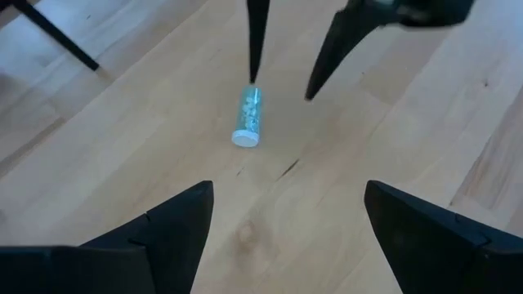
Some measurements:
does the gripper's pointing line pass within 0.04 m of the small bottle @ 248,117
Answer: Yes.
